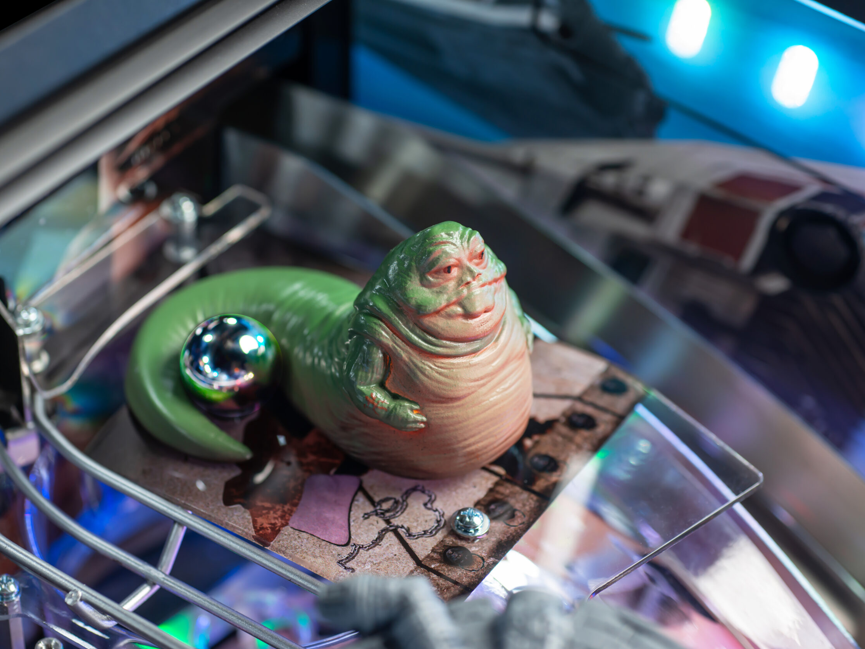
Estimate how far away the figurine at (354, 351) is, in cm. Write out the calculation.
Edge pixels: (139, 420), (529, 331)
True size ≈ 10.3 cm
Size in the image = √((529 − 139)² + (420 − 331)²) = 400 px
Focal length ≈ 1650 px
Depth = focal length × true size ÷ size in the image = 1650 × 10.3 ÷ 400 = 42.5 cm
